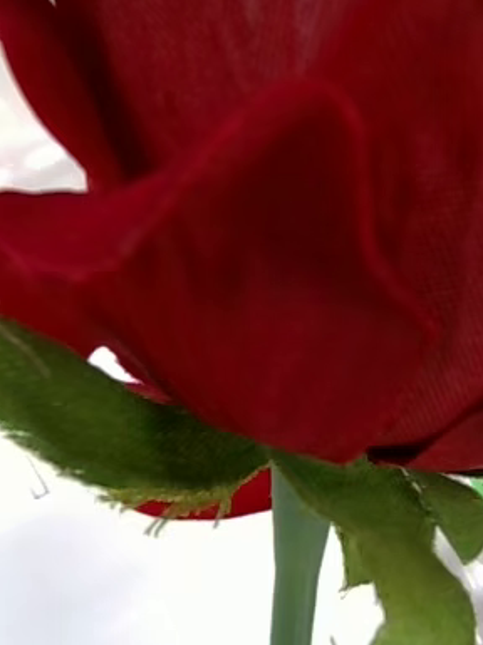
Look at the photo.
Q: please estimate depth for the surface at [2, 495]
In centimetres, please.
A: Around 22 cm.
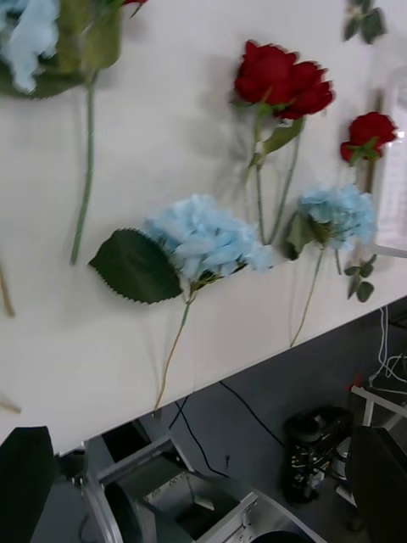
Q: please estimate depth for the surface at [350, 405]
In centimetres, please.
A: Around 266 cm.
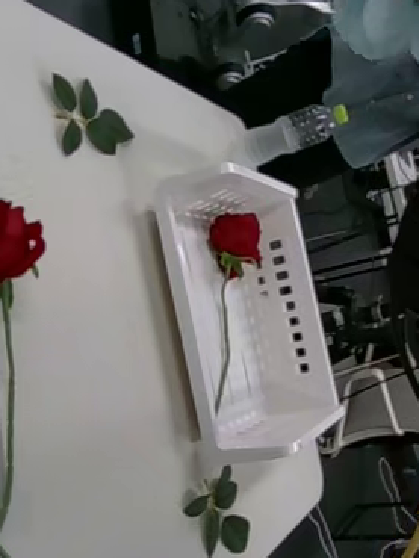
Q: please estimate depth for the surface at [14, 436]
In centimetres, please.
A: Around 50 cm.
